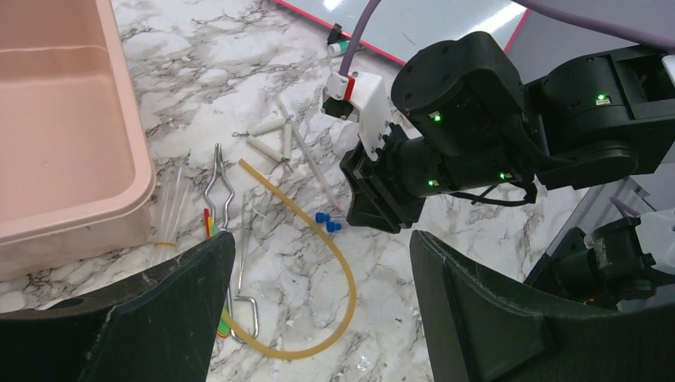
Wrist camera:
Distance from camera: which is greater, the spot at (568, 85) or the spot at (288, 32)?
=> spot at (288, 32)
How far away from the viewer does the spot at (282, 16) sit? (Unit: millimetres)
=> 593
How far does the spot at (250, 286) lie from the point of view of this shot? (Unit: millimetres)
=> 386
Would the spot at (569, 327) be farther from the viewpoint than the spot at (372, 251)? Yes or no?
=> no
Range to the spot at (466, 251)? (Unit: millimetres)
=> 492
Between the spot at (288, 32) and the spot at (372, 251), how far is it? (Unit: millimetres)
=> 395
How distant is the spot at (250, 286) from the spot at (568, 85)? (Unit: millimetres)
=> 347
